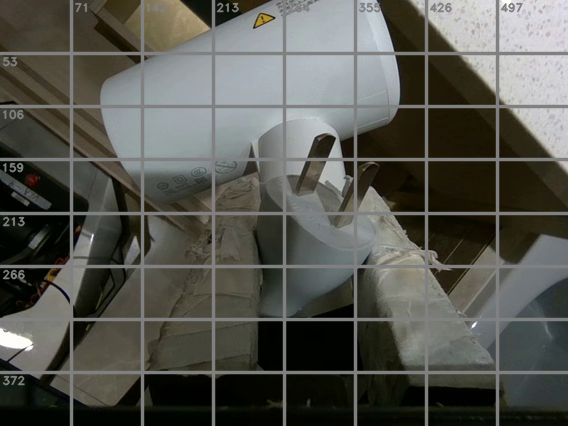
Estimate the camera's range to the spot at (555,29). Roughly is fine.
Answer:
Roughly 38 cm
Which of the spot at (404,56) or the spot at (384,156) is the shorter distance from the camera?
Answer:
The spot at (404,56)
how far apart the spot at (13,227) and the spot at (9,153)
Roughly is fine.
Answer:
Roughly 16 cm
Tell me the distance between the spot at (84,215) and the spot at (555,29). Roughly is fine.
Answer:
Roughly 86 cm
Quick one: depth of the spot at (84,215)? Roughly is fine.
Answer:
Roughly 83 cm
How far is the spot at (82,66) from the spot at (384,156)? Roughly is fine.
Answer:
Roughly 65 cm
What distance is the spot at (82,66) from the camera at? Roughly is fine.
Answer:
Roughly 76 cm
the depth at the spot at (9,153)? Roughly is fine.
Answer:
Roughly 77 cm
